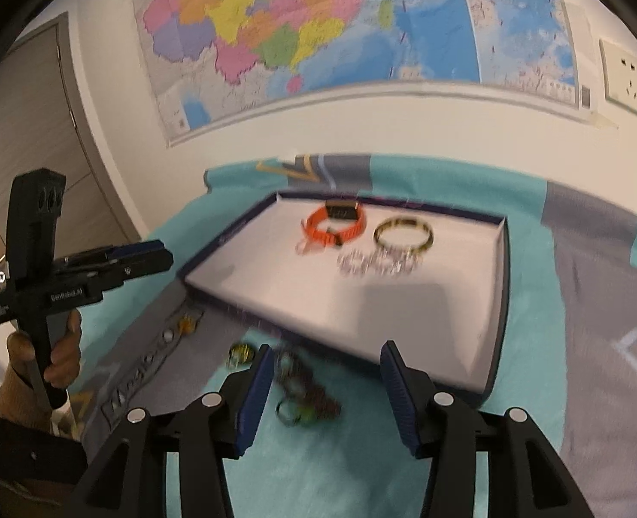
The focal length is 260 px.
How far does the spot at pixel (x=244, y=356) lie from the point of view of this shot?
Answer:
The depth is 18.6 cm.
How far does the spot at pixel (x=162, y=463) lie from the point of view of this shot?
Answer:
The depth is 5.1 cm.
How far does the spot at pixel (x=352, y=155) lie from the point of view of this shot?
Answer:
The depth is 38.8 cm.
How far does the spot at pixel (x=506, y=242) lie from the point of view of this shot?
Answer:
The depth is 18.6 cm.
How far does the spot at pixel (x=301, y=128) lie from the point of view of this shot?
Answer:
The depth is 41.5 cm.
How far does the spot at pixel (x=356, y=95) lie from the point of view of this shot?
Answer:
The depth is 32.9 cm.
